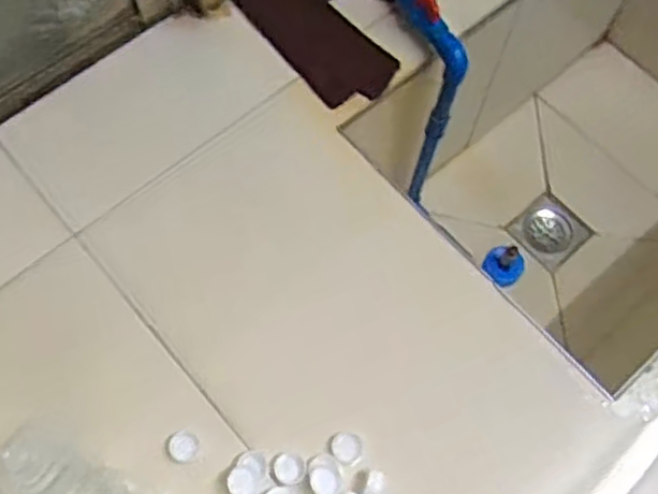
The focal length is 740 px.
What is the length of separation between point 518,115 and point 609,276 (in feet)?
1.023

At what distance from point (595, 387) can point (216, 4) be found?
593mm

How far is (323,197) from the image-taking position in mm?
833

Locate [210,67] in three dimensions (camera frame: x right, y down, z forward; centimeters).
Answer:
(-13.8, -21.0, 86.2)

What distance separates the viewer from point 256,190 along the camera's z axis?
2.780 feet

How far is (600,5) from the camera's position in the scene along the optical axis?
1294mm

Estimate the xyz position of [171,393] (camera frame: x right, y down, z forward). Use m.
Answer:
(-0.150, 0.139, 0.698)

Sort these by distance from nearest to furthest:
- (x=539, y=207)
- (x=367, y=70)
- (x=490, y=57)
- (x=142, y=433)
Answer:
1. (x=142, y=433)
2. (x=367, y=70)
3. (x=490, y=57)
4. (x=539, y=207)

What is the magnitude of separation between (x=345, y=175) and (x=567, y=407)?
331 mm

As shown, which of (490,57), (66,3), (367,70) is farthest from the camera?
(490,57)

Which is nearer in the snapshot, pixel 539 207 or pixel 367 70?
pixel 367 70

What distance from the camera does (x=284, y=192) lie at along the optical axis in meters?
0.844

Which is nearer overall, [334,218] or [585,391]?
[585,391]

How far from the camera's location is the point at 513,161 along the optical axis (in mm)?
1259

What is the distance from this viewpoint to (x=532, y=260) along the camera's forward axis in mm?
1195

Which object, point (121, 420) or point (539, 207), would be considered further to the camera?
point (539, 207)

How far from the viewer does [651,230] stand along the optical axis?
1231mm

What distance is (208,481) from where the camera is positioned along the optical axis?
672 mm

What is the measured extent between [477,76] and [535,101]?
222 millimetres

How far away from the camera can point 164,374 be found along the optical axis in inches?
27.64

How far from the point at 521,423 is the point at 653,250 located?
60.3cm

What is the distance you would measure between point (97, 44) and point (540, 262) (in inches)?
29.89

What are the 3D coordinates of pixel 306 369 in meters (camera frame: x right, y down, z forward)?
(-0.027, 0.145, 0.871)
